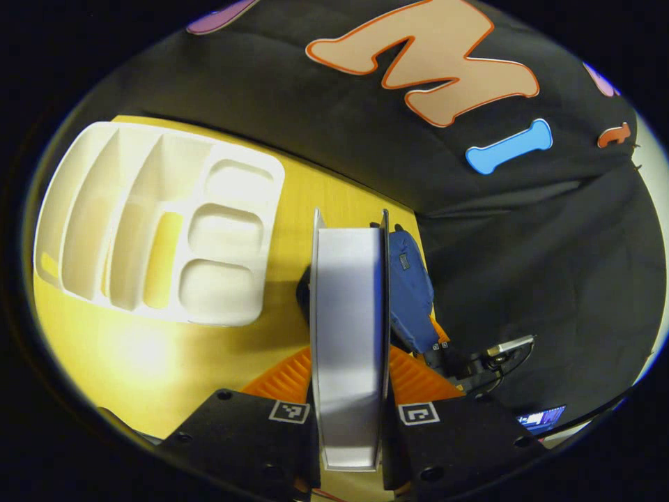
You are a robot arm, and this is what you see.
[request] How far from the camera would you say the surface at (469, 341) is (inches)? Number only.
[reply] 39.2
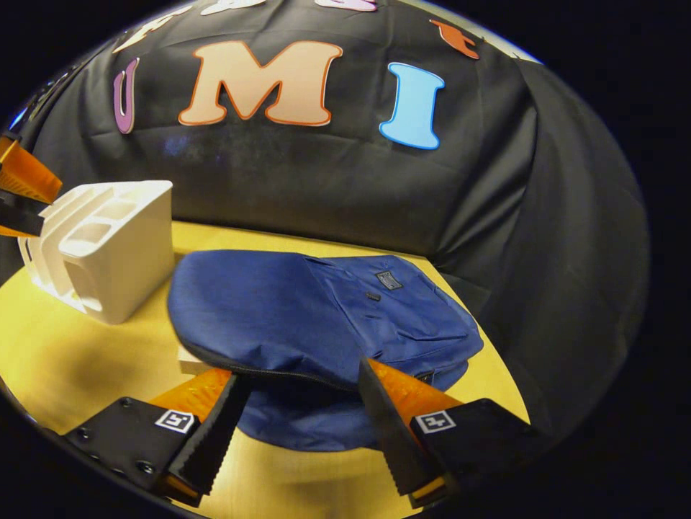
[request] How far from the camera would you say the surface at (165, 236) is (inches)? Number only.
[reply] 12.2
